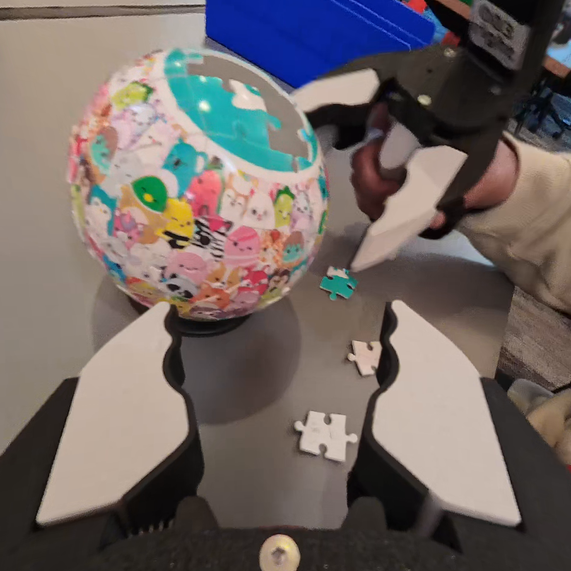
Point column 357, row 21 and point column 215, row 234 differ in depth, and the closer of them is point column 215, row 234.
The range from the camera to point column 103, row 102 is 13.8 cm.
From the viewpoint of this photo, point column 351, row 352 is 24.2 cm away.
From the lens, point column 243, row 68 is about 15.1 cm away.
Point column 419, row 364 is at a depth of 8.9 cm.
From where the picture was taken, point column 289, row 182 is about 14.2 cm away.
